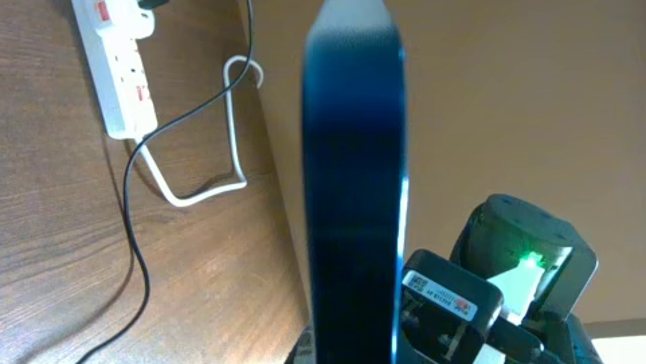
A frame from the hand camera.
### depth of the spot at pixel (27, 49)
The camera is 41cm from the spot at pixel (27, 49).

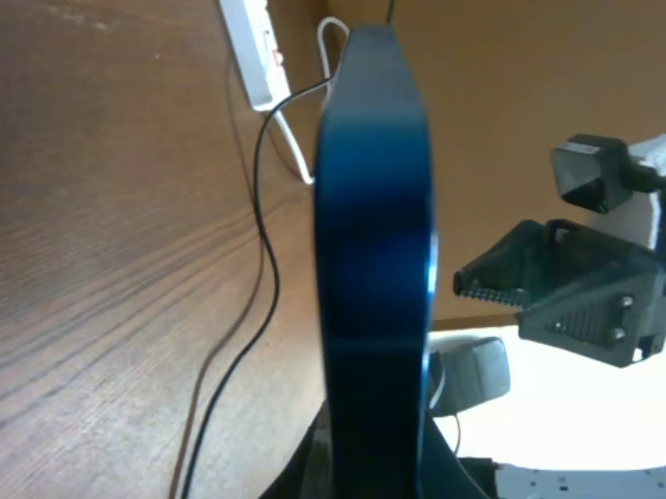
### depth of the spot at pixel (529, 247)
The camera is 30cm from the spot at pixel (529, 247).

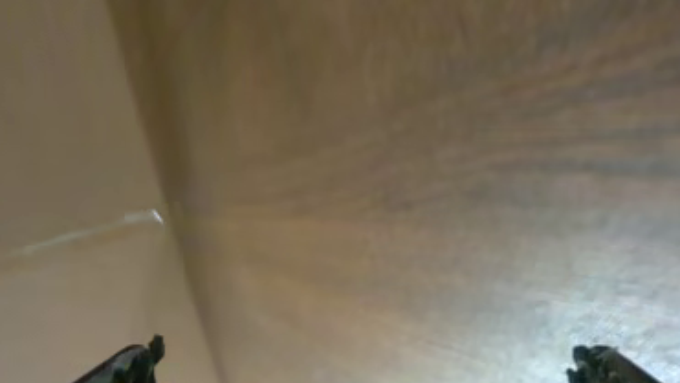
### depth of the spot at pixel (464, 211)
The camera is 22cm from the spot at pixel (464, 211).

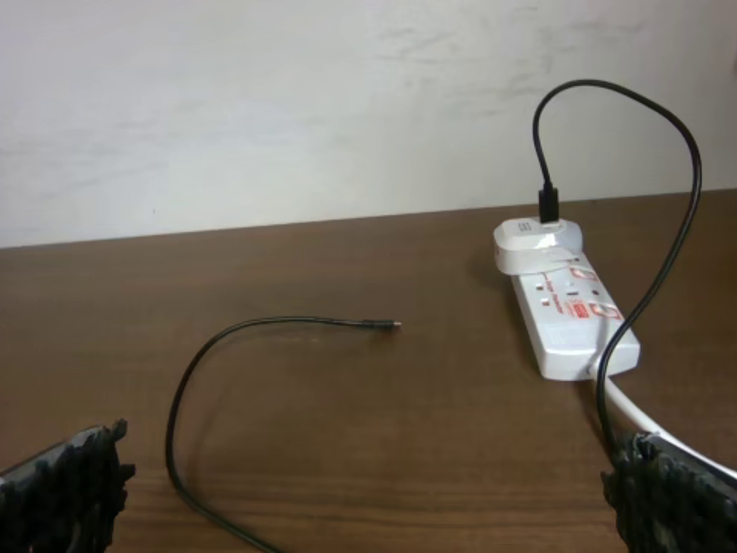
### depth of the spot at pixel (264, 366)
The camera is 40cm from the spot at pixel (264, 366).

